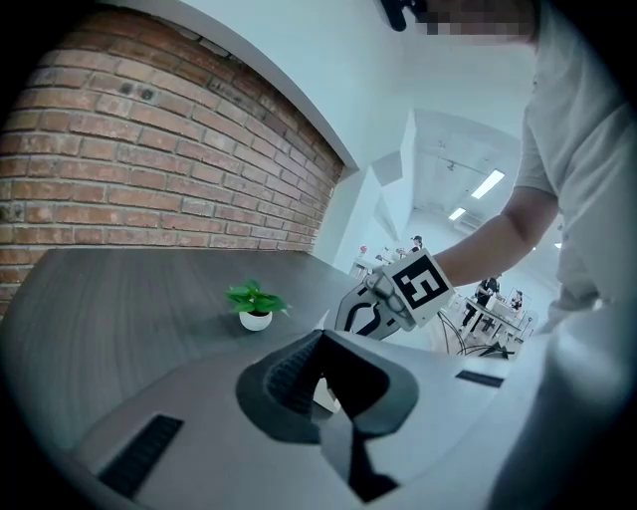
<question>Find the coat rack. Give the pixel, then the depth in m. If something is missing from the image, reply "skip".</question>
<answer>skip</answer>
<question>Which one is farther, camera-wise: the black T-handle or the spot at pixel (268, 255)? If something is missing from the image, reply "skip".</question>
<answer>skip</answer>
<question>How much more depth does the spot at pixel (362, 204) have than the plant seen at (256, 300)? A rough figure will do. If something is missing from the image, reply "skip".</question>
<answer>0.77m.</answer>
